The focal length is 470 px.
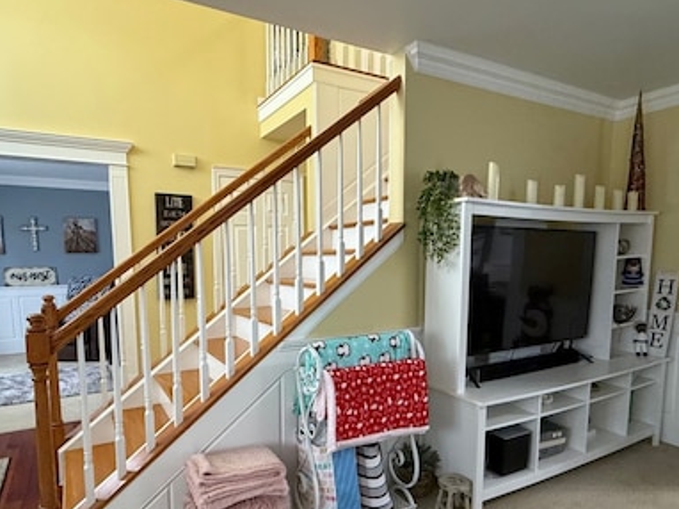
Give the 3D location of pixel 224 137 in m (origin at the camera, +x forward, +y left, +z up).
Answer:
(4.42, 1.05, 1.03)

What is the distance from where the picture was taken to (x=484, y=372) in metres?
2.73

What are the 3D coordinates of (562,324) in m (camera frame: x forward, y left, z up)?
(3.04, -1.48, -0.48)

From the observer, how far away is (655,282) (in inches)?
133

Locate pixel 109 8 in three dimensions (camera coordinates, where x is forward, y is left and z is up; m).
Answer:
(4.00, 1.85, 1.94)

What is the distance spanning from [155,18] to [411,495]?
4.18 m

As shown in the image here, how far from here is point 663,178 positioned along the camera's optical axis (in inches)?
133

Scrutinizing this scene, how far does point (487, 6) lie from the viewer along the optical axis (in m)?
2.29

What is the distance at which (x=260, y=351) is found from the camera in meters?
2.25

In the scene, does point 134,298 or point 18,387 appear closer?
point 134,298

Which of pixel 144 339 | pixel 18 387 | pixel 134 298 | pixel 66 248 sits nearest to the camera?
pixel 144 339

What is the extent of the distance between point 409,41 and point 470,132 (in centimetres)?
64

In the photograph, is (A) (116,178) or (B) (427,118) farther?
(A) (116,178)

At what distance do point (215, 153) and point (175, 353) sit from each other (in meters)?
2.73

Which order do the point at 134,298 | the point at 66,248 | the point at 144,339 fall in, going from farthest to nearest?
1. the point at 66,248
2. the point at 134,298
3. the point at 144,339

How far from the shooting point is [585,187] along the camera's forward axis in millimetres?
3476

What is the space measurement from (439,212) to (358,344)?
2.71 feet

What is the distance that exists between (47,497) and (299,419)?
1066 mm

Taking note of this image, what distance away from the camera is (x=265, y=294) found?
10.3ft

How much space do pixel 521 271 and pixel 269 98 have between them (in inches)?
107

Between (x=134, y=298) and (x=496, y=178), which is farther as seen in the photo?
(x=134, y=298)

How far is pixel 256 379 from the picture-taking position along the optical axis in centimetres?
222

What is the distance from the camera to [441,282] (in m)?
2.58
